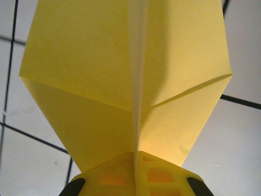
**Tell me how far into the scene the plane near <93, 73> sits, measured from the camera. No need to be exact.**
0.09 m

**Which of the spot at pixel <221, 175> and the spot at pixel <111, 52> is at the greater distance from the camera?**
the spot at pixel <221, 175>

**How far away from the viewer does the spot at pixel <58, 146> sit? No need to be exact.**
0.18 m

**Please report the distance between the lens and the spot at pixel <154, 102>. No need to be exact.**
0.09 m

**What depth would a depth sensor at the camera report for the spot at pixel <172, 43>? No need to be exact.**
0.08 m

